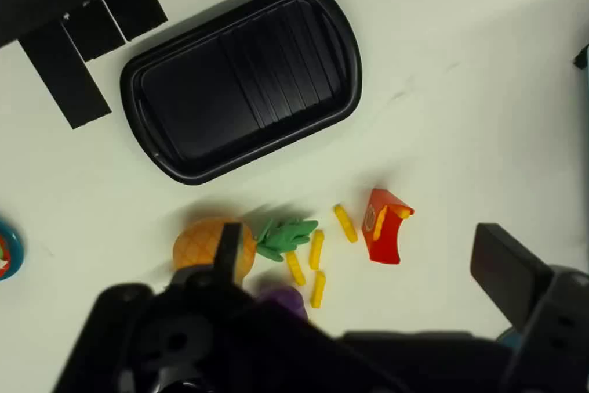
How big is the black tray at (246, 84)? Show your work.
True span ≈ 26.2 cm
Edge pixels: (135, 136), (352, 33)
Span in the image = √((352 − 135)² + (136 − 33)²) = 240 px
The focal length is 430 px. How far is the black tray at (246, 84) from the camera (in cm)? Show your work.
Depth = focal length × true span / span in the image = 430 × 26.2 / 240 = 46.9 cm
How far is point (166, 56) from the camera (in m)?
0.454
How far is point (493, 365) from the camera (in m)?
0.087
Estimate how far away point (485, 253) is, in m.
0.150
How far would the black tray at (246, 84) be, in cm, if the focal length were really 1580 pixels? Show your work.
Depth = focal length × true span / span in the image = 1580 × 26.2 / 240 = 172.5 cm
